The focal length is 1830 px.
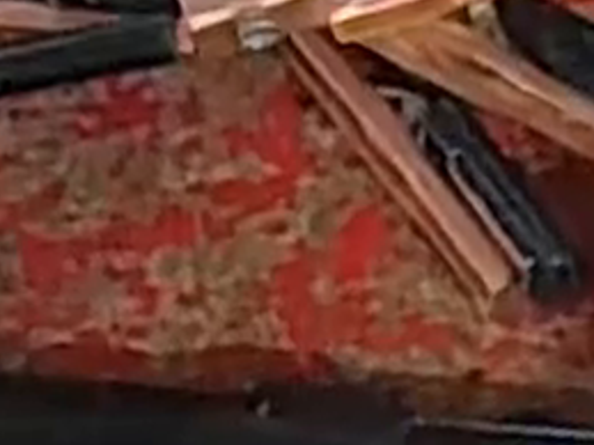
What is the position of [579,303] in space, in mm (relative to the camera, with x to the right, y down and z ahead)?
(52, 15, 336)

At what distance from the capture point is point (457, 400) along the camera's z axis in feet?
1.088

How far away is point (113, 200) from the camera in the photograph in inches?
13.76

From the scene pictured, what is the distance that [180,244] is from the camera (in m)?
0.346

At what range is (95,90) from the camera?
356 millimetres

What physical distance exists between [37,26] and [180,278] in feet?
0.175

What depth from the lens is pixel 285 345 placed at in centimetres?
33.9

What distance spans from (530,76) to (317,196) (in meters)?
0.051

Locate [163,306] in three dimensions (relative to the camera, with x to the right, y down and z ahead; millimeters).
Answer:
(-25, 15, 343)

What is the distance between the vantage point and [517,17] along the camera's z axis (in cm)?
31.5

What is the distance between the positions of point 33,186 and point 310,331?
0.060m

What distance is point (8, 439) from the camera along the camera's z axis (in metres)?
0.309

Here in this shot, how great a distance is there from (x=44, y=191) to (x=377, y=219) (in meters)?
0.063

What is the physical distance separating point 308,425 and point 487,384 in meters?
0.042

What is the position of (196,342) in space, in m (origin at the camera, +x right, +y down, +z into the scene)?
(-0.018, 0.022, 0.341)

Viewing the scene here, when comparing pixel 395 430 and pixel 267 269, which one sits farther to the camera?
pixel 267 269

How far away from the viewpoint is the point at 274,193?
34.7 centimetres

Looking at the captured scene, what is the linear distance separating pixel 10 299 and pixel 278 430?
0.067 metres

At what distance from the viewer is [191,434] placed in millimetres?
310
